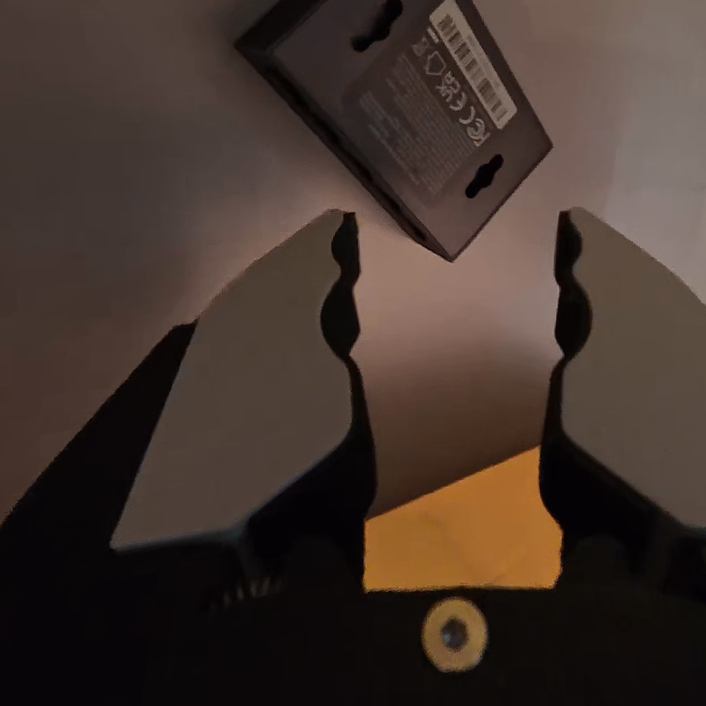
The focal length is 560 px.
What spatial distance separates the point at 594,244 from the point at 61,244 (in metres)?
0.124

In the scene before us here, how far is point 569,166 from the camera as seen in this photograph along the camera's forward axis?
0.202 metres

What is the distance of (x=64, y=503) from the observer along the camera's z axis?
7.8 centimetres

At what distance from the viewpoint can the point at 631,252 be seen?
0.328 feet

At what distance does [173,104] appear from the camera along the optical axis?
0.139m

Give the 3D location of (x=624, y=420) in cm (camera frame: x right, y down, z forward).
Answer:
(3.7, 0.9, 7.3)

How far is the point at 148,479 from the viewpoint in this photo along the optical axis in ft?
0.257

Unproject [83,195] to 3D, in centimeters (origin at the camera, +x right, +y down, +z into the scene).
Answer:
(-6.2, -4.0, 14.2)

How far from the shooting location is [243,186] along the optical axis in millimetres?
156

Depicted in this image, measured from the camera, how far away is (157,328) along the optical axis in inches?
6.53

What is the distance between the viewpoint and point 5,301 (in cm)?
14.8

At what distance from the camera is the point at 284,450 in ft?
0.257

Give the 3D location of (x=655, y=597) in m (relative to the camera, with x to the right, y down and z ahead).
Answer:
(0.029, 0.023, 0.054)

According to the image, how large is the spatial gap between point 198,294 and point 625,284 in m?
0.116
